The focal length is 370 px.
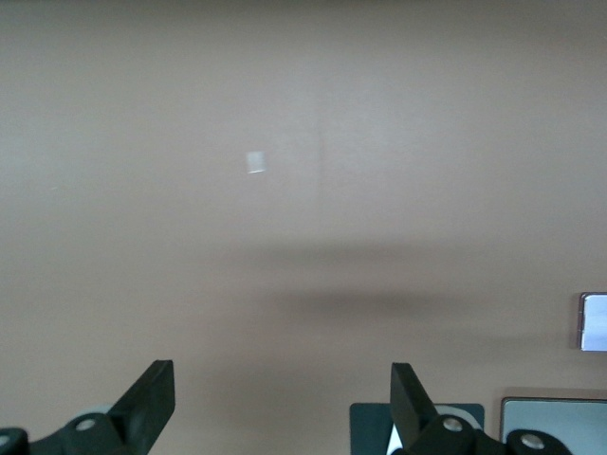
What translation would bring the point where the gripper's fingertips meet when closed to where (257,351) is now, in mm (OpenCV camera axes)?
(-67, 127, 417)

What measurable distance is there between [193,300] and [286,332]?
0.508 ft

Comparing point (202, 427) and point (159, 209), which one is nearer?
point (159, 209)

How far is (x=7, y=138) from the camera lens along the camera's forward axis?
1.853ft

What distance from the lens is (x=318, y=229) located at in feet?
1.788

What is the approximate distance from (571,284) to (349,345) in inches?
13.14

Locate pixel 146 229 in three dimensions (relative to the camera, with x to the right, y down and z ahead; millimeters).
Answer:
(-248, -3, 567)

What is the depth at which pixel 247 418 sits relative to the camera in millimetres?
600

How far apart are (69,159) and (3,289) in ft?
0.826

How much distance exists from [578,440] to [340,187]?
0.520 m

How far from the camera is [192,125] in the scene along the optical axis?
1.765ft

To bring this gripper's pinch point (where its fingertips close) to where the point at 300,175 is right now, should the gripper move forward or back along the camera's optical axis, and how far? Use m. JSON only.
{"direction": "forward", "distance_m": 0.371}

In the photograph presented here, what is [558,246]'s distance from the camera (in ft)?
1.704

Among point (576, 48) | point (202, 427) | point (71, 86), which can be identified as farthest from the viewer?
point (202, 427)

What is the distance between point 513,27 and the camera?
482 millimetres

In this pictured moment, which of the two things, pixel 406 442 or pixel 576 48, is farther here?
pixel 576 48

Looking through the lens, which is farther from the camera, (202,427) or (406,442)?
(202,427)

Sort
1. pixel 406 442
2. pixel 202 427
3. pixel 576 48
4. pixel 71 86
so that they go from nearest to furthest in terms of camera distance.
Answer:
1. pixel 406 442
2. pixel 576 48
3. pixel 71 86
4. pixel 202 427

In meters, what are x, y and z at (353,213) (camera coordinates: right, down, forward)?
(0.068, -0.026, 0.537)

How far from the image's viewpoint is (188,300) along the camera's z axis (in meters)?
0.578

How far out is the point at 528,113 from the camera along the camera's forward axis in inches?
19.54

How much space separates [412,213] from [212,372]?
1.314 ft

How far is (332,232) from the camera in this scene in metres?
0.544

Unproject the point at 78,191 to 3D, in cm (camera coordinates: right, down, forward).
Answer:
(-35.5, -6.3, 56.8)

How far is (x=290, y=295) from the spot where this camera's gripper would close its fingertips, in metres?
0.401

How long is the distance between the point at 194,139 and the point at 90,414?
48.1cm

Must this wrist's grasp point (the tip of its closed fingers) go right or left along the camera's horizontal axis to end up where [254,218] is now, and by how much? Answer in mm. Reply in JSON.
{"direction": "left", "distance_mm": 67}
